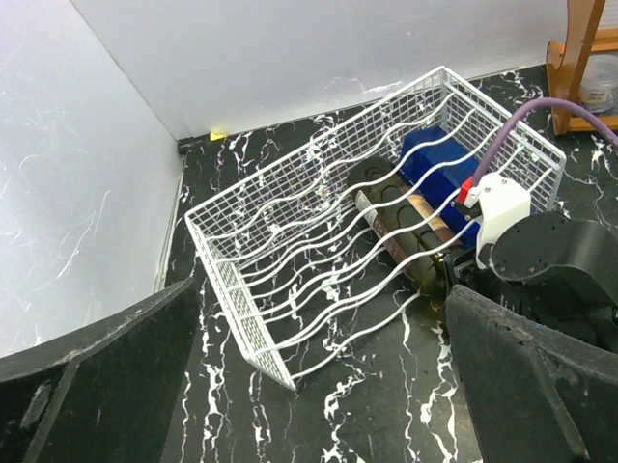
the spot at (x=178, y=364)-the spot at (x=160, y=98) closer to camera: the spot at (x=178, y=364)
